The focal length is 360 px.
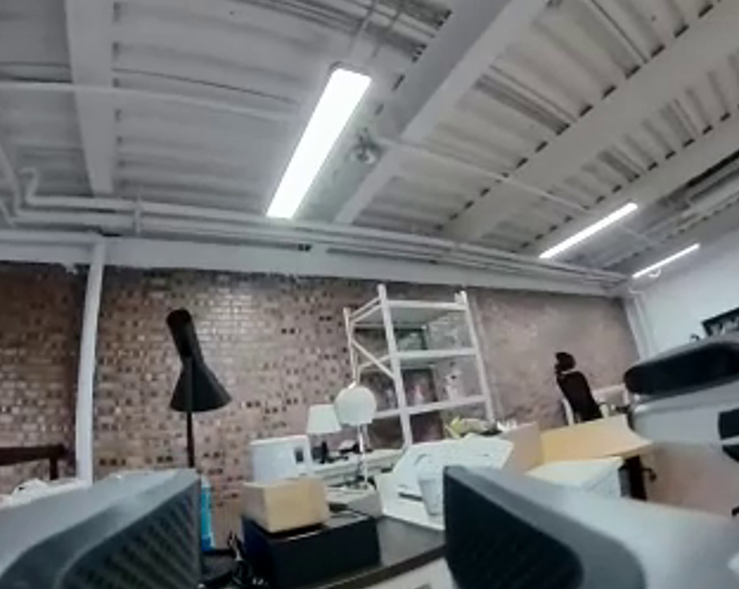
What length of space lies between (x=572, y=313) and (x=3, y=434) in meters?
6.739

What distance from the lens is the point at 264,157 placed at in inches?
100.08

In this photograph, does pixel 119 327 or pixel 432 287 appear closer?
pixel 119 327

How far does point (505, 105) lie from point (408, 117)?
941mm

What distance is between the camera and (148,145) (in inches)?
84.73

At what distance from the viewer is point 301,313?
308.0 cm

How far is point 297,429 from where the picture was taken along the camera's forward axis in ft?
8.750

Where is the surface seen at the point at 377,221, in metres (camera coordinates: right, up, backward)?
(0.092, 0.758, -3.670)

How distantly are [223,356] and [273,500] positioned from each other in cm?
226.3

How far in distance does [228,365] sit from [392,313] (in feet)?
4.522

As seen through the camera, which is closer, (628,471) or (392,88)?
(628,471)

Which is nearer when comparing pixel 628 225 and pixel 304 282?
pixel 304 282

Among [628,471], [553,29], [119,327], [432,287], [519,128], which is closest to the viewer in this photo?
[628,471]

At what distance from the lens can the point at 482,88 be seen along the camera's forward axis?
2.320m

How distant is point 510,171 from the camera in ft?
10.804

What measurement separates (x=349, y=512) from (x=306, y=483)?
143 mm

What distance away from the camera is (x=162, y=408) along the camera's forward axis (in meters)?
2.217

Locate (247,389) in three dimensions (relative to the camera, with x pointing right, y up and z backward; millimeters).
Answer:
(-924, -732, -2592)

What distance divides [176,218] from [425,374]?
258.4cm

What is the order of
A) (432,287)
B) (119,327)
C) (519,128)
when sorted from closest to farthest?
(119,327)
(519,128)
(432,287)

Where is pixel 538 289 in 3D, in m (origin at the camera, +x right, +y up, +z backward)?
(2.475, 0.070, -5.090)

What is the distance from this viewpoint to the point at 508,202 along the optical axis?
335.8cm

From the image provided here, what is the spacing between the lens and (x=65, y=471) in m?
1.728
